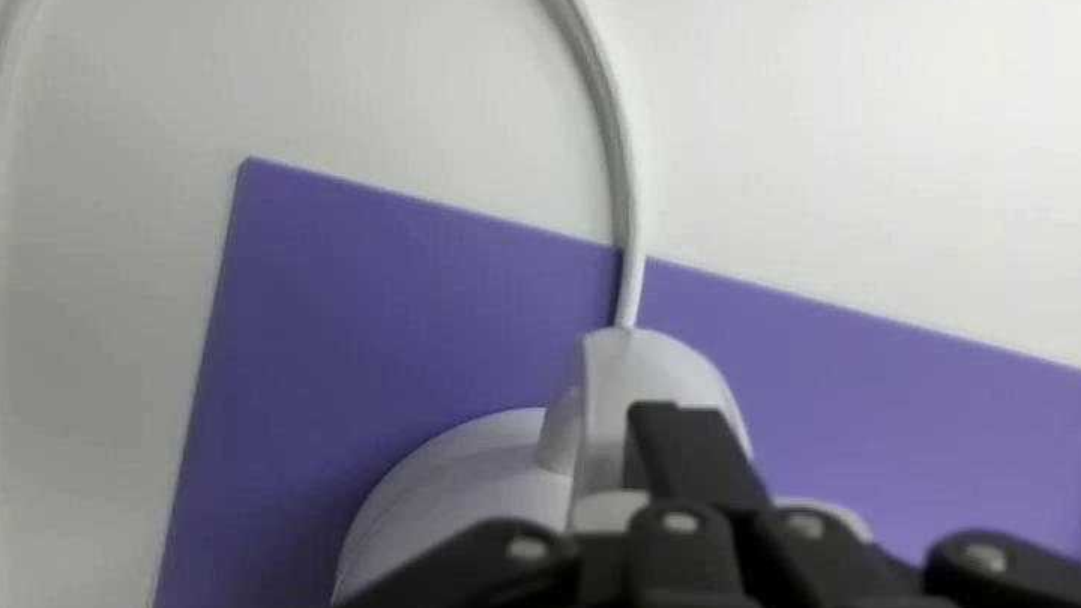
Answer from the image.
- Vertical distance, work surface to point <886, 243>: 0.000 m
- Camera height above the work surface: 0.327 m
